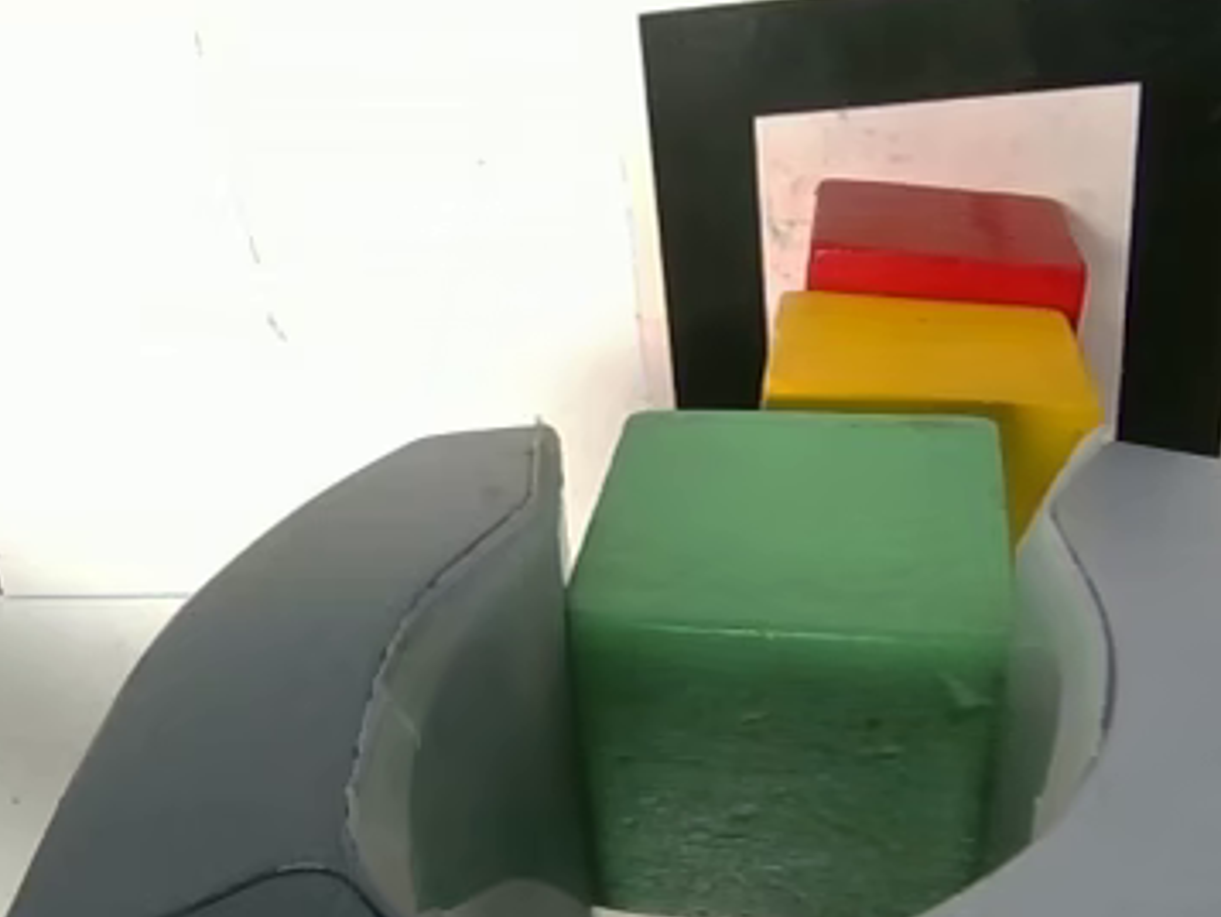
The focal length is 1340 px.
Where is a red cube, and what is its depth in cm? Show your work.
Pixel: (887, 237)
Opposite edges: (815, 227), (1083, 265)
Size in the image = √((1083 - 815)² + (265 - 227)²) = 271 px
True size ≈ 4.0 cm
Distance = focal length × true size / size in the image = 1340 × 4.0 / 271 = 19.8 cm
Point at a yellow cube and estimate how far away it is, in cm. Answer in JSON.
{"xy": [1007, 367], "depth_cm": 16.6}
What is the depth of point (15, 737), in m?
0.330
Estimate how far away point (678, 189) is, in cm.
23.4
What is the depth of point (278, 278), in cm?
25.6
